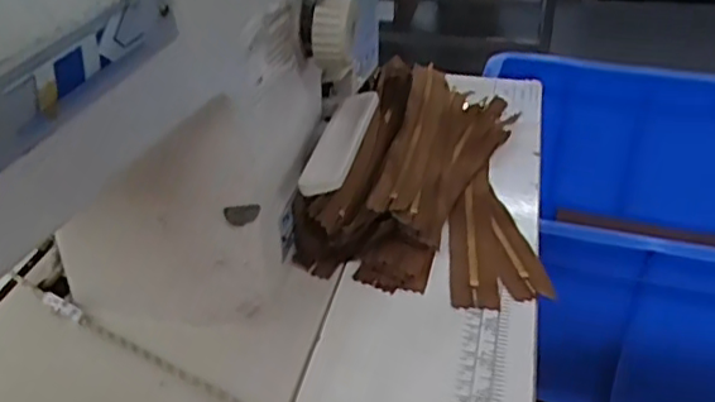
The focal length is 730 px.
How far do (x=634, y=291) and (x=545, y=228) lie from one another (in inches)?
3.44

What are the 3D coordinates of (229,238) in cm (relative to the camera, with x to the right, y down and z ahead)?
(-6.3, 1.8, 36.2)

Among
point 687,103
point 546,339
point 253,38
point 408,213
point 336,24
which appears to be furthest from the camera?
point 687,103

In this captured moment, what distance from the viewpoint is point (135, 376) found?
1.192ft

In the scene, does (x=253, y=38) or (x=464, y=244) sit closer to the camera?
(x=253, y=38)

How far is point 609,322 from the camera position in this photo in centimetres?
60.2

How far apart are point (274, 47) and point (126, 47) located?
0.14 meters

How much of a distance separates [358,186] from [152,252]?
14.2cm

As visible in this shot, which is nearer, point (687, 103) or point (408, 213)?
point (408, 213)

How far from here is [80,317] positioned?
0.39 m

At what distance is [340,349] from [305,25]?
0.17 m

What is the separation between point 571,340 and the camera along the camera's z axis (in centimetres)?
62.1

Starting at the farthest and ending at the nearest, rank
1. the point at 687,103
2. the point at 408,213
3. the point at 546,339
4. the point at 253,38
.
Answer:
the point at 687,103
the point at 546,339
the point at 408,213
the point at 253,38

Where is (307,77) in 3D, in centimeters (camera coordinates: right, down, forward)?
(-2.9, -7.1, 42.1)

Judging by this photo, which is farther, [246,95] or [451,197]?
[451,197]

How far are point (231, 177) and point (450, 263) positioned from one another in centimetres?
15.1

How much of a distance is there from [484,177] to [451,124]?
0.05 metres

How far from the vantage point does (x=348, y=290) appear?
41.1 cm

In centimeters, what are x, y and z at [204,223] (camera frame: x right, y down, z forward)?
(-7.4, 1.1, 35.4)

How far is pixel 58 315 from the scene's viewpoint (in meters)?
0.39

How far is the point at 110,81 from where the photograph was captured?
22.4cm

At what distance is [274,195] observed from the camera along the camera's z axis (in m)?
0.39

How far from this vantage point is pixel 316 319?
41.3 cm
